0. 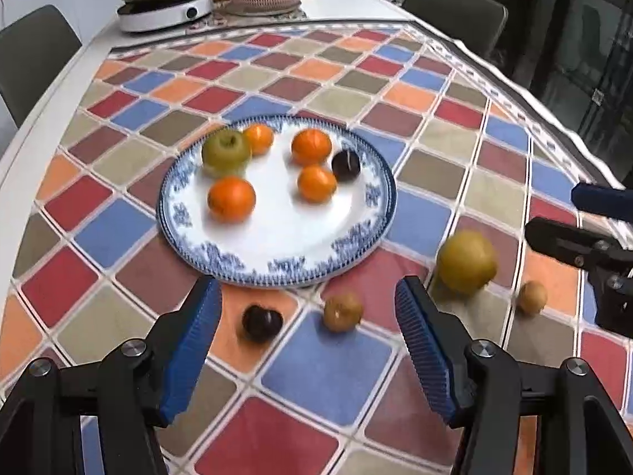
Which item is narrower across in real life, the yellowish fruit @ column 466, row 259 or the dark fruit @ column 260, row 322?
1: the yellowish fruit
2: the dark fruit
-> 2
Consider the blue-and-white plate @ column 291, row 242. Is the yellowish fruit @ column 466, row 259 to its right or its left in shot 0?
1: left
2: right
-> 2
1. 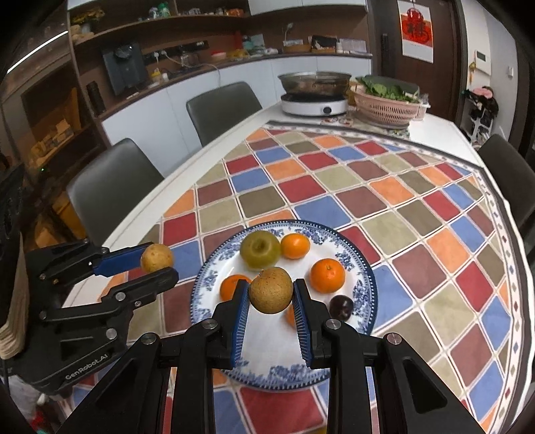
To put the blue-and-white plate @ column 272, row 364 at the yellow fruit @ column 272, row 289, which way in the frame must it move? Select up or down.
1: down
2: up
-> 2
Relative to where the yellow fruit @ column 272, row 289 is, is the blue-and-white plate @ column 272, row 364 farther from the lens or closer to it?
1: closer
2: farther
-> 2
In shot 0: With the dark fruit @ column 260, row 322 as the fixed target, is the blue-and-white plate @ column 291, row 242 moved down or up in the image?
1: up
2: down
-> 2
